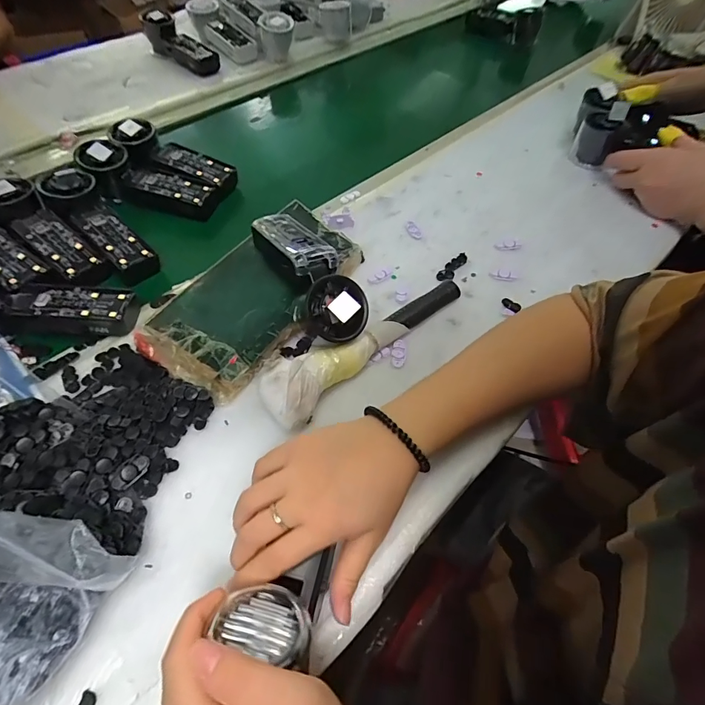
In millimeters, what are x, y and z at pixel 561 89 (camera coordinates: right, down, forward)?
(363, -457, 704)

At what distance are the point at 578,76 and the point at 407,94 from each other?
1.057ft

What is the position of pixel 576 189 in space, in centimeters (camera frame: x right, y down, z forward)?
(31.0, -22.5, 56.2)

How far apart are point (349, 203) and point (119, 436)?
371 mm

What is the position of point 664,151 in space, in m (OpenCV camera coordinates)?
(0.369, -0.238, 0.481)

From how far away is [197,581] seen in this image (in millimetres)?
278

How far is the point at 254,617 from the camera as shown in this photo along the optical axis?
0.215 meters

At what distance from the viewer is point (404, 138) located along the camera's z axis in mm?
954

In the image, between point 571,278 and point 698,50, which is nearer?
point 571,278

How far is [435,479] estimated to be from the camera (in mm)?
326

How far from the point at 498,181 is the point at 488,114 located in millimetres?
186

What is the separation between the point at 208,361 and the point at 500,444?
0.851ft

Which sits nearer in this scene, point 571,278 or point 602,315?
point 602,315

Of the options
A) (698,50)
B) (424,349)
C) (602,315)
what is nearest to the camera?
(602,315)

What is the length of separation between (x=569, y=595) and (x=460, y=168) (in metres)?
0.501

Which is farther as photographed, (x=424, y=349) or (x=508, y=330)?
(x=424, y=349)

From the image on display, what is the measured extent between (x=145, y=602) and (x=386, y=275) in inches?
13.91

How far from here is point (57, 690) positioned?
0.801 ft

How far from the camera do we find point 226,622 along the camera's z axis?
21.2cm

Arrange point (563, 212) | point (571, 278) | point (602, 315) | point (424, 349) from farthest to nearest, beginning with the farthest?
1. point (563, 212)
2. point (571, 278)
3. point (424, 349)
4. point (602, 315)

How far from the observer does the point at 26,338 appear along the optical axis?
40.0 cm

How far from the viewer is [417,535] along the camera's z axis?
0.301 meters

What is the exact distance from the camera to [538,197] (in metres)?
0.549
